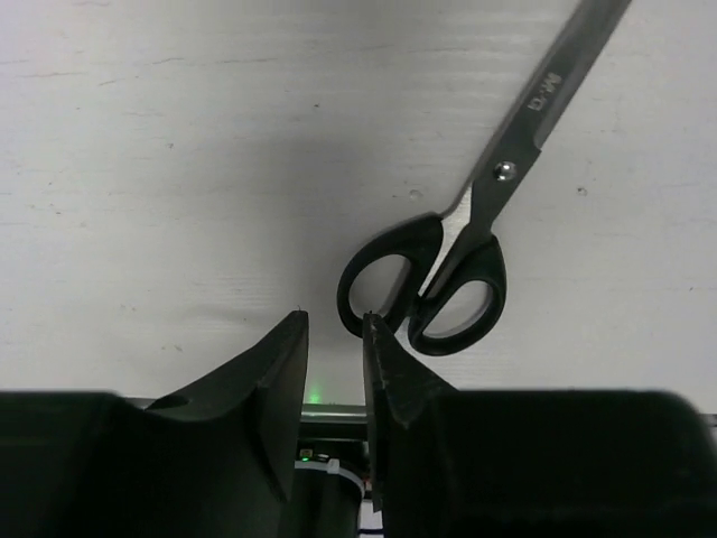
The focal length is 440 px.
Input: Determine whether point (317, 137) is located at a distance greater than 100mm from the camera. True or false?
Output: true
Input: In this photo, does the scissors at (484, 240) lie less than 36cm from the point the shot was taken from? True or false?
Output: true
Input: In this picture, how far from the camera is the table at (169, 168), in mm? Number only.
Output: 146
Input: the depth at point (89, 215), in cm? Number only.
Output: 16.2
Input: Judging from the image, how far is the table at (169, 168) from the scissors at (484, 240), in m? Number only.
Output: 0.111
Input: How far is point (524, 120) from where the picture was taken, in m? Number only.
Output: 0.127
